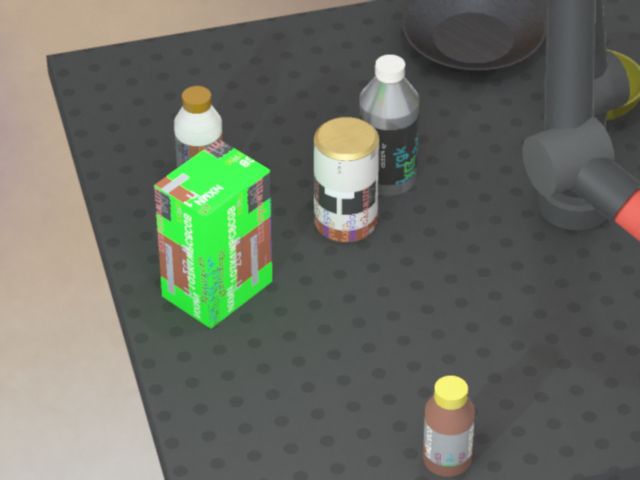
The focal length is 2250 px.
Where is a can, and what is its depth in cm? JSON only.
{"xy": [346, 179], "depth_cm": 228.9}
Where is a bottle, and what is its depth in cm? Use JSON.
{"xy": [448, 428], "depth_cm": 207.7}
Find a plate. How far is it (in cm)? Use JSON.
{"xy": [475, 31], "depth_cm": 260.5}
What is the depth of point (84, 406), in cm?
311.6
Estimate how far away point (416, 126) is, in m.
2.365
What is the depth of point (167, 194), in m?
2.184
